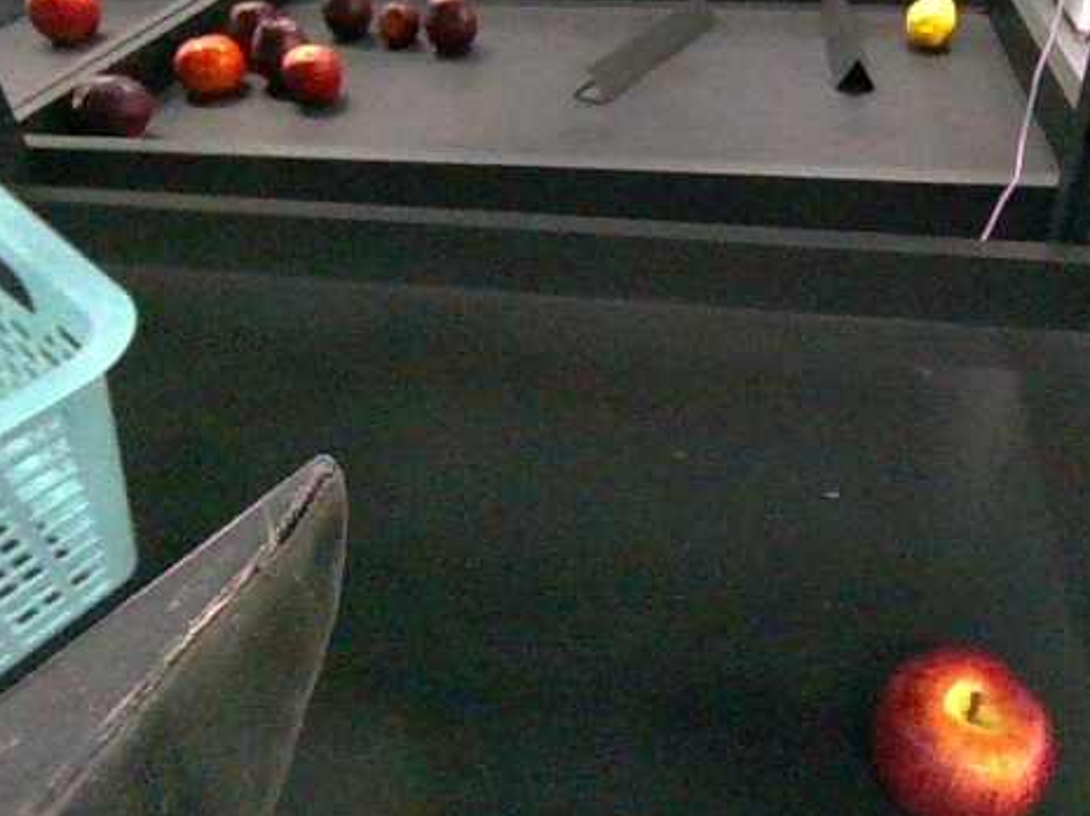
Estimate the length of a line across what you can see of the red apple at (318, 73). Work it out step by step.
True span ≈ 7.7 cm
Endpoints: (282, 73), (343, 73)
Span in pixels = 343 − 282 = 61 px
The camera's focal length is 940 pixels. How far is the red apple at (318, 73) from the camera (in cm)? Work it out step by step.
Distance = focal length × true span / span in pixels = 940 × 7.7 / 61 = 118.7 cm
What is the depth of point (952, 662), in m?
0.461
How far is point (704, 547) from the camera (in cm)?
60.4
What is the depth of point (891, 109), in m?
1.144
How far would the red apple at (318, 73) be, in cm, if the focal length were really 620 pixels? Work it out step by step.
Distance = focal length × true span / span in pixels = 620 × 7.7 / 61 = 78.3 cm
